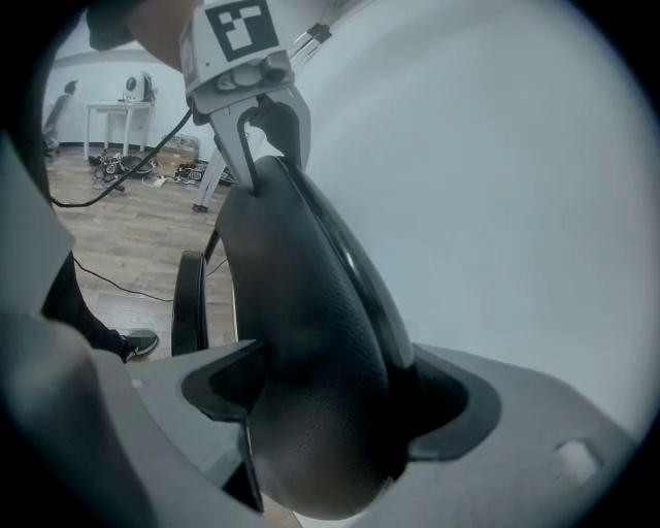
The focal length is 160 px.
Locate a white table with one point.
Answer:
(120,110)

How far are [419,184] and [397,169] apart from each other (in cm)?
4.1

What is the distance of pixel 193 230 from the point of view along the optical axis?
1.093 metres

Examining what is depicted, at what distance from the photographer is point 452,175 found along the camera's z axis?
13.0 cm

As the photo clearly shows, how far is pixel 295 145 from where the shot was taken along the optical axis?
152mm

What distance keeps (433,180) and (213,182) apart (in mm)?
1665

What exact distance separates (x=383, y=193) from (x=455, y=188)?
0.297 feet

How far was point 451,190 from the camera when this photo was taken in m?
0.132

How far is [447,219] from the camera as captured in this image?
13.5 cm

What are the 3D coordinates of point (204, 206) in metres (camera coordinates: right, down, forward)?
(-1.290, -0.589, 1.251)

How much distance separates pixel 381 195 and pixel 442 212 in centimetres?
8.6

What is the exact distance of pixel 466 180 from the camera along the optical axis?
0.119 metres

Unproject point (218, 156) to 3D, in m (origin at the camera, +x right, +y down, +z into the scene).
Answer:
(-0.984, -0.936, 0.990)

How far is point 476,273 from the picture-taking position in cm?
11.2

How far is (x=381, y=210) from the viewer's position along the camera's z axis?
0.638ft
